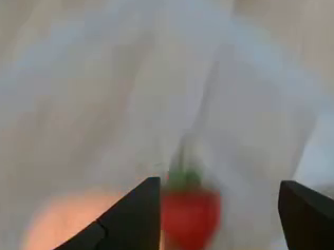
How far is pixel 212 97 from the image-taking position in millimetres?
205

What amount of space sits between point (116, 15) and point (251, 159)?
0.14 metres

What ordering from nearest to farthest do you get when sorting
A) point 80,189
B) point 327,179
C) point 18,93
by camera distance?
point 327,179, point 80,189, point 18,93

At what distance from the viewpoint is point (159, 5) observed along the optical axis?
244 mm

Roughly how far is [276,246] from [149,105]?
0.11 meters

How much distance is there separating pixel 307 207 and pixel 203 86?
0.13 meters

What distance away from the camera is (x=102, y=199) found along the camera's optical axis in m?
0.14

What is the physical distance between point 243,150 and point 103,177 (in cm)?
7.9

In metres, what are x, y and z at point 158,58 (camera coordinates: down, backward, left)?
(-0.043, -0.224, 0.005)

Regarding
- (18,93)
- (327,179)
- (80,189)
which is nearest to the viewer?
(327,179)

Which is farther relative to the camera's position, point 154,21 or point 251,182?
point 154,21

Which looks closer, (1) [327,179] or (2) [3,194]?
(1) [327,179]

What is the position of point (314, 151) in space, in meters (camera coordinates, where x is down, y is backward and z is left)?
(0.014, -0.179, -0.079)

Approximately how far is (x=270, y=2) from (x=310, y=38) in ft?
0.13

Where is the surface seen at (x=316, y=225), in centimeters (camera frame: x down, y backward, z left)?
(2.5, -8.2, -3.7)

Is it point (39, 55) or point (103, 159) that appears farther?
point (39, 55)

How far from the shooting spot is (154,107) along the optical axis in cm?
20.8

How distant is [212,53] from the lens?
219mm

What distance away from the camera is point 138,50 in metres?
0.23

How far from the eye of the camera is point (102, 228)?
0.07 m

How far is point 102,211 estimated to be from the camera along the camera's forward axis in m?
0.14

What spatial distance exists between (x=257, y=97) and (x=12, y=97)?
6.12 inches

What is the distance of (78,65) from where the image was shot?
23.1 centimetres
